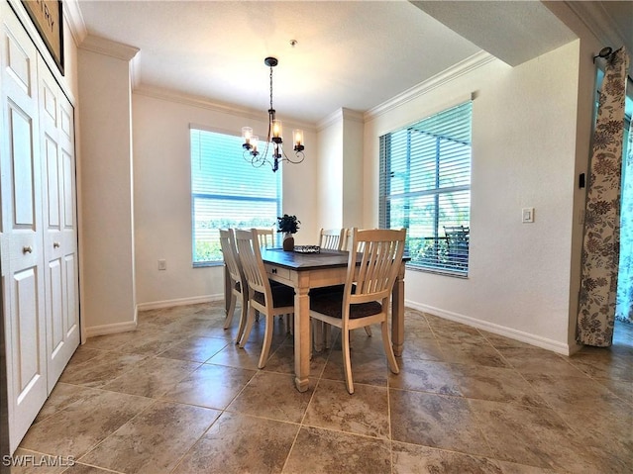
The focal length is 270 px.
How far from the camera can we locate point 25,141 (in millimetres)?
1345

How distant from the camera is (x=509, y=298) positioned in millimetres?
2424

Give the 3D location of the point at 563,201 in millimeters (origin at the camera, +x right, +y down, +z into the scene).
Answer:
(1877, -271, 2094)

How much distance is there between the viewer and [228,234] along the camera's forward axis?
2.45m

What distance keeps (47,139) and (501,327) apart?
3.65 m

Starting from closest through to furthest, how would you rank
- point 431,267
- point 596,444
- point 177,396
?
point 596,444
point 177,396
point 431,267

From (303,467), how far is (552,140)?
8.97 feet

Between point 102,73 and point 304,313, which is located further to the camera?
point 102,73

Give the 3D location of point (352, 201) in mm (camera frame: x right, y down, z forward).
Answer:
(509, -510, 3931)

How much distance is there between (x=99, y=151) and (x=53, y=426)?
6.83ft

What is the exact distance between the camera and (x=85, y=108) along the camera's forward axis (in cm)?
235

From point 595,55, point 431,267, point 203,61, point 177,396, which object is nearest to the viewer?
point 177,396

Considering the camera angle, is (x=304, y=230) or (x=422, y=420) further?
(x=304, y=230)

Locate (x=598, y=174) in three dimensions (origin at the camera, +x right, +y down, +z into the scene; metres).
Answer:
(2.13, -0.47, 2.08)

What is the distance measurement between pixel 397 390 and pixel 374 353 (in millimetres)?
489

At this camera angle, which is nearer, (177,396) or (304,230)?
(177,396)

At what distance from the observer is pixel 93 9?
203cm

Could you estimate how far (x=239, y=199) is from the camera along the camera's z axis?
12.6 ft

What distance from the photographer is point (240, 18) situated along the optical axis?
2071 millimetres

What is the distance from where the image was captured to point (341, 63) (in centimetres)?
268

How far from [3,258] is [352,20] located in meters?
2.54

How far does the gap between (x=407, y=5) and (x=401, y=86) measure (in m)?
1.22

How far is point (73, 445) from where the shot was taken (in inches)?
48.2
